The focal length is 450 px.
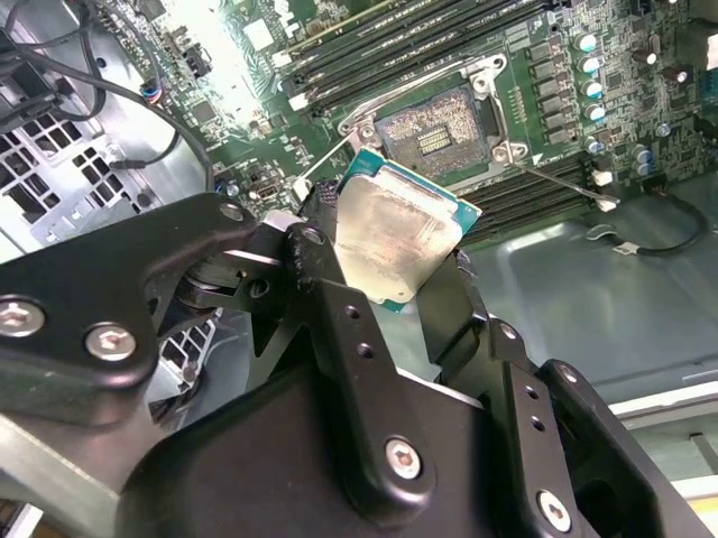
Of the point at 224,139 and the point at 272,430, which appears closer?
the point at 272,430

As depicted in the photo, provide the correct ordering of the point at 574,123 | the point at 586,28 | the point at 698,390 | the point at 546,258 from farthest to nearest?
the point at 546,258, the point at 574,123, the point at 586,28, the point at 698,390

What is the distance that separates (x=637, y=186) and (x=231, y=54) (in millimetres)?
266

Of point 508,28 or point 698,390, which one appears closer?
point 698,390

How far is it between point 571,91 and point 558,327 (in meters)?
0.14

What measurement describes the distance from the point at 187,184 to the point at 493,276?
0.22 m

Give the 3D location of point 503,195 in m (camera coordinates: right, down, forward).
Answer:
(0.097, -0.047, 0.293)

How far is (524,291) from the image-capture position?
278 millimetres

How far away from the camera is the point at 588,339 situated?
0.764ft

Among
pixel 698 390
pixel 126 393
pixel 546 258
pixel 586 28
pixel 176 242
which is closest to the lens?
pixel 126 393

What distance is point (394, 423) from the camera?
6.7 centimetres

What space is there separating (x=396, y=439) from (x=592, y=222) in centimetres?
28.2

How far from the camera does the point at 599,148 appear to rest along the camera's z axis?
270mm

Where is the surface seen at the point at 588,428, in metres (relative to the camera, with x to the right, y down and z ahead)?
(0.052, 0.036, 0.098)

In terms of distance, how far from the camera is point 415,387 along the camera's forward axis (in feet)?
0.29

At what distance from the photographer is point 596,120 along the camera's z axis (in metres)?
0.26

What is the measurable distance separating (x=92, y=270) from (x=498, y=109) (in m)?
0.24

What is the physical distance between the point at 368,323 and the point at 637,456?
0.06m

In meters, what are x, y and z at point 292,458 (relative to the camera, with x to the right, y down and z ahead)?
(-0.009, 0.027, 0.062)

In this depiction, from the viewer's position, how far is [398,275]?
15.6 centimetres

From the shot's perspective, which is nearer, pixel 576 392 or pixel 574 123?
pixel 576 392

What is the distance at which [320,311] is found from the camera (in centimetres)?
8.4

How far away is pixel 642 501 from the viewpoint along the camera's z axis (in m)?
0.08
